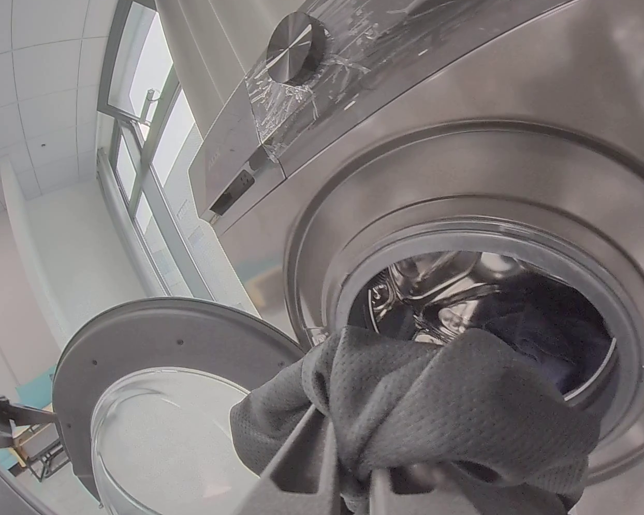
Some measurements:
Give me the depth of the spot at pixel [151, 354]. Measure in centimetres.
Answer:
around 29.6 cm
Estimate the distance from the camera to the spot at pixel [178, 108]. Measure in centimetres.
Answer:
around 175.4 cm
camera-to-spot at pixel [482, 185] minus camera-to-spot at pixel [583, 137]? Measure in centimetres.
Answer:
around 5.8 cm
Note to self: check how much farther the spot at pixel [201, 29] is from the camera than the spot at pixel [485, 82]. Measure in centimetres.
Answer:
around 79.4 cm
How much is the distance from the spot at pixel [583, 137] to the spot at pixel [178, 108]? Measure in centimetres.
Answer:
around 232.1 cm
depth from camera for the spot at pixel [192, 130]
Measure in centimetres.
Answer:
around 174.8 cm
